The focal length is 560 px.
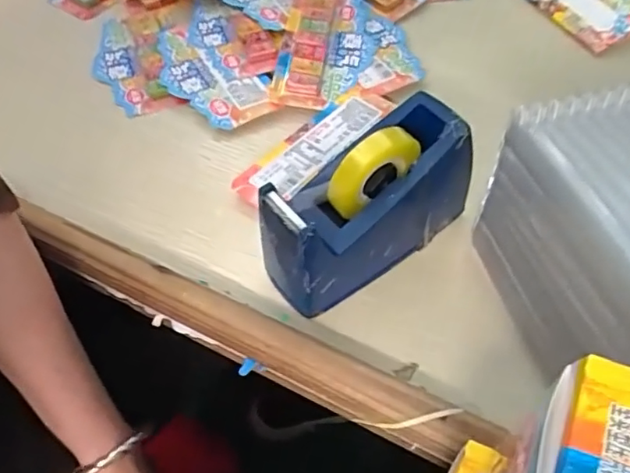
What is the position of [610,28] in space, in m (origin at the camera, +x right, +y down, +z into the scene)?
(0.255, -0.180, 0.480)

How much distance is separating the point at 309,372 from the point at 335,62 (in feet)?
0.910

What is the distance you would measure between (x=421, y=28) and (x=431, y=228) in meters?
0.245

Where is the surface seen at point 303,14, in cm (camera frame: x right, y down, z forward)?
(-1.0, -20.0, 50.1)

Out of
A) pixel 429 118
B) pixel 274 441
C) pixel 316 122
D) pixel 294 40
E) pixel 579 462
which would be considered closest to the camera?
pixel 579 462

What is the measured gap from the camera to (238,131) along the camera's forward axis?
44.4 cm

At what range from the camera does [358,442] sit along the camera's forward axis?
896 mm

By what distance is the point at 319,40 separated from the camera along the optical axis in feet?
1.588

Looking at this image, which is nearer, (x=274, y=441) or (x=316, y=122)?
(x=316, y=122)

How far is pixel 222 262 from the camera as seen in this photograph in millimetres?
374

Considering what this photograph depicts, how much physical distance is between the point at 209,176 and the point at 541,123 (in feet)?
0.783

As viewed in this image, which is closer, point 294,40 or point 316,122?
point 316,122

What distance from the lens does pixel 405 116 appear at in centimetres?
32.7

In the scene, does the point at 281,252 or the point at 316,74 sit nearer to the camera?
the point at 281,252

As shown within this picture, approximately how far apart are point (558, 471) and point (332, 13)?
1.451 ft

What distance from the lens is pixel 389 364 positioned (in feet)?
1.071

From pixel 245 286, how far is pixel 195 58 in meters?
0.239

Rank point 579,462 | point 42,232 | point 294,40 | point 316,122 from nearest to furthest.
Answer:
1. point 579,462
2. point 42,232
3. point 316,122
4. point 294,40

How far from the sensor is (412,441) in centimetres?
30.0

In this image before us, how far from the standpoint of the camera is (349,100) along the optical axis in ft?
1.474

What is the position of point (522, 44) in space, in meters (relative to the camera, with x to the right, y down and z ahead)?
(0.184, -0.170, 0.494)

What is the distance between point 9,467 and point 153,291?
144 mm

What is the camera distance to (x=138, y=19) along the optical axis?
0.547 meters
